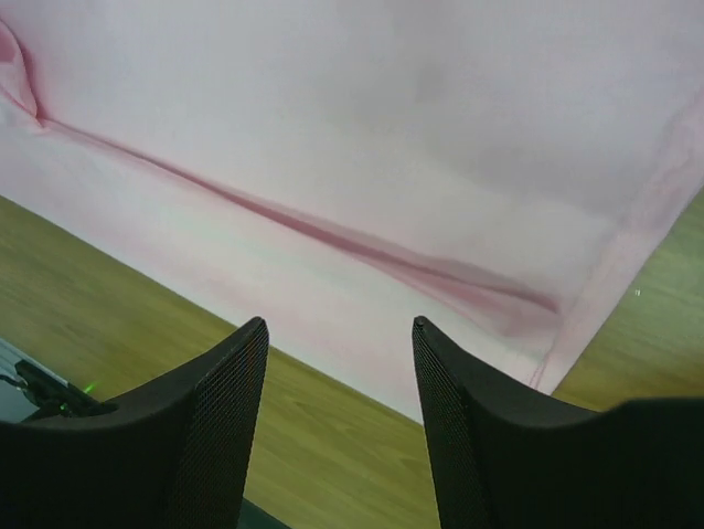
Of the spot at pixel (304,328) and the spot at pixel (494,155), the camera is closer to the spot at pixel (494,155).
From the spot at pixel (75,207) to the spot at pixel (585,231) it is 37.3 centimeters.
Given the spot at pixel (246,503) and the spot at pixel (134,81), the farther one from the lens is the spot at pixel (246,503).
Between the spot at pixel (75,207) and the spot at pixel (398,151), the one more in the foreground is the spot at pixel (398,151).
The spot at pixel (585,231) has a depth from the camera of 19.4 centimeters.
